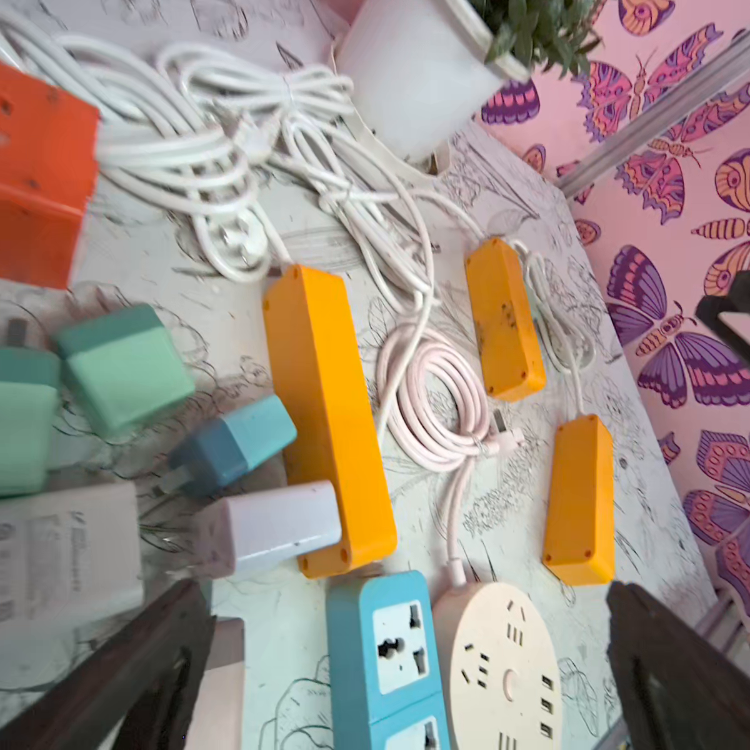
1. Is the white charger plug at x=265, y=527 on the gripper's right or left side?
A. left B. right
A
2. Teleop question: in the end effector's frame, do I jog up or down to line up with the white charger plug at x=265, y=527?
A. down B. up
A
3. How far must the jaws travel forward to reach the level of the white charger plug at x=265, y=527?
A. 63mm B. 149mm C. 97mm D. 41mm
A
